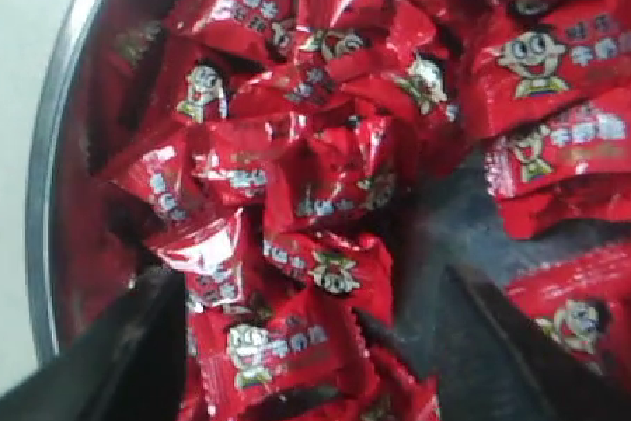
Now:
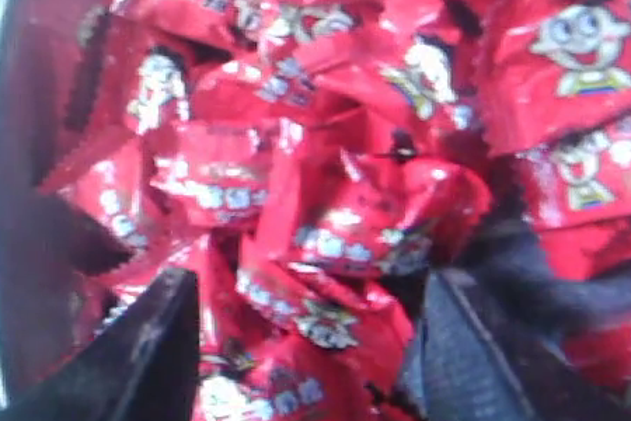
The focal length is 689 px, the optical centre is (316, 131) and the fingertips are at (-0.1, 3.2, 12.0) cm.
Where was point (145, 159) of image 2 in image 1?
[187, 149]
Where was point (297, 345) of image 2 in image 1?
[307, 299]
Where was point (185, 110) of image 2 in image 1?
[225, 109]
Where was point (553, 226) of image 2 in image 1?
[509, 196]
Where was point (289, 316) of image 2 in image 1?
[304, 269]
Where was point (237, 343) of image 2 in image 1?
[260, 297]
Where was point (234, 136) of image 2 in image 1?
[255, 129]
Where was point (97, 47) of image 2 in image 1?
[156, 59]
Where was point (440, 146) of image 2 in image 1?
[433, 134]
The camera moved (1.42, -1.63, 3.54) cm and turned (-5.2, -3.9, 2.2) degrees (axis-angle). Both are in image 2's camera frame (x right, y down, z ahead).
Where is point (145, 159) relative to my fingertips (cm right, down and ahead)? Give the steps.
Same point in image 1: (187, 149)
Lens distortion: small
Without the rotation = (187, 149) rotated by (5.2, 3.9, -2.2) degrees = (234, 91)
Disparity in x = 234 - 145 = 89 px
Pixels from centre = 234 - 316 = -82 px
Depth = (focal length * move right - pixels from centre * move ahead) / disparity = (689 * 1.42 - (-82) * 3.54) / 89 = (978.38 - (-290.28)) / 89 = 1268.66 / 89 = 14.3 cm
Right of the camera = (x - centre x) * depth / focal length = (145 - 316) * 14.3 / 689 = -3.5 cm
Down from the camera = (y - centre y) * depth / focal length = (159 - 131) * 14.3 / 689 = 0.6 cm
Offset = (right, down, depth) - fingertips = (-3.5, 0.6, 14.3) - (-0.1, 3.2, 12.0) = (-3.4, -2.6, 2.3) cm
Between the fingers? no
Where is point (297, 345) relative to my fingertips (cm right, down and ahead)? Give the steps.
Same point in image 1: (307, 299)
Lens distortion: small
Without the rotation = (307, 299) rotated by (5.2, 3.9, -2.2) degrees = (359, 234)
Disparity in y = 234 - 345 = -111 px
Pixels from centre = 234 - 131 = 103 px
Depth = (focal length * move down - pixels from centre * move ahead) / disparity = (689 * (-1.63) - 103 * 3.54) / (-111) = (-1123.07 - 364.62) / (-111) = -1487.69 / (-111) = 13.4 cm
Right of the camera = (x - centre x) * depth / focal length = (297 - 316) * 13.4 / 689 = -0.4 cm
Down from the camera = (y - centre y) * depth / focal length = (345 - 131) * 13.4 / 689 = 4.2 cm
Offset = (right, down, depth) - fingertips = (-0.4, 4.2, 13.4) - (-0.1, 3.2, 12.0) = (-0.3, 1.0, 1.4) cm
Between the fingers? maybe
